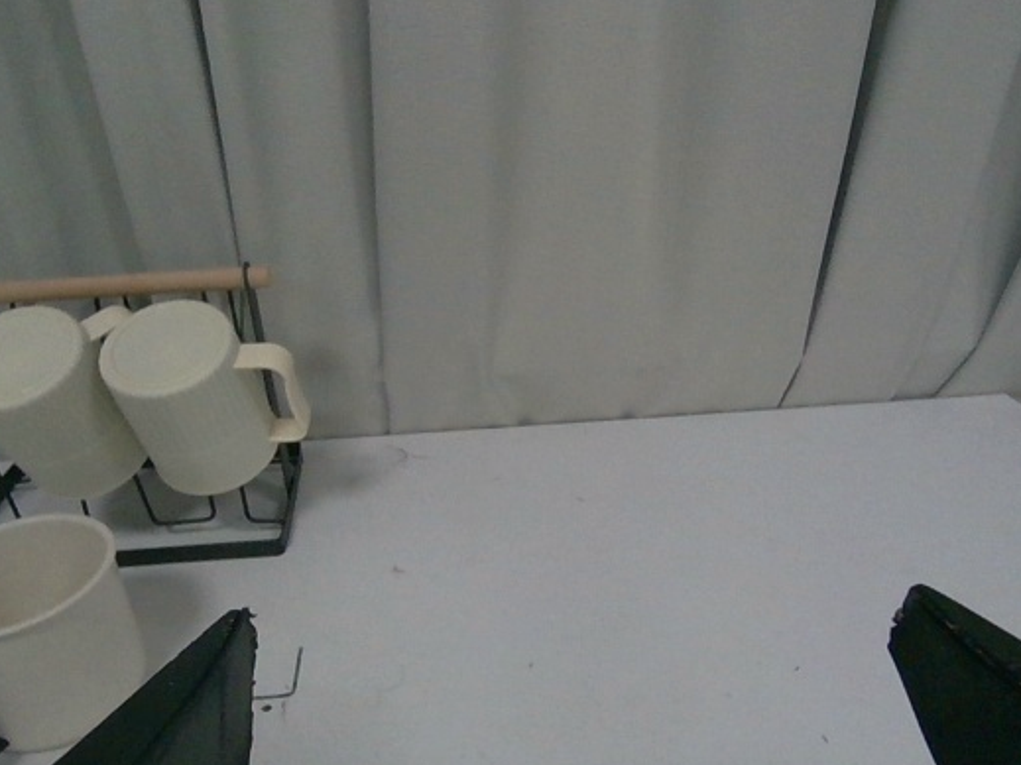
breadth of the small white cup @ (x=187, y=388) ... 0.093 meters
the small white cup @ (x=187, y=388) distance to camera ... 0.426 meters
